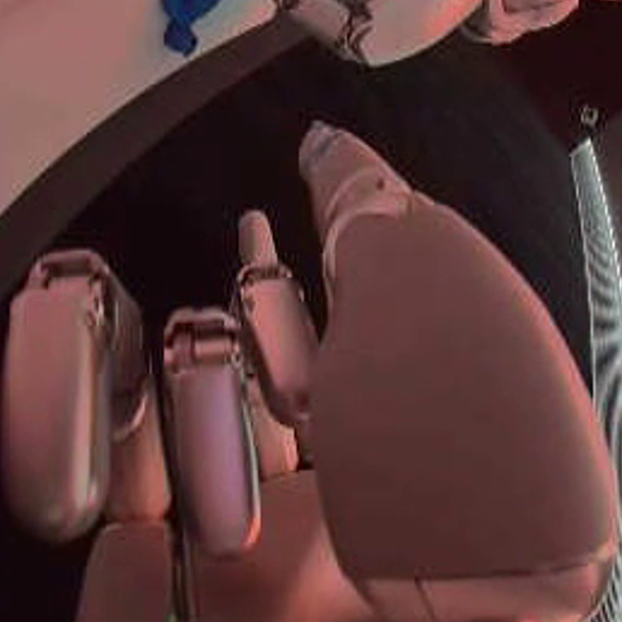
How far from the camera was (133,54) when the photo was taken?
18.6 cm

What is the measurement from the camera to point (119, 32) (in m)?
0.160

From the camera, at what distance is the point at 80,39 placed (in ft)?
0.452

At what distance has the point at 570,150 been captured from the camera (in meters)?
2.467

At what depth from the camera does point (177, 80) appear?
28.1 cm
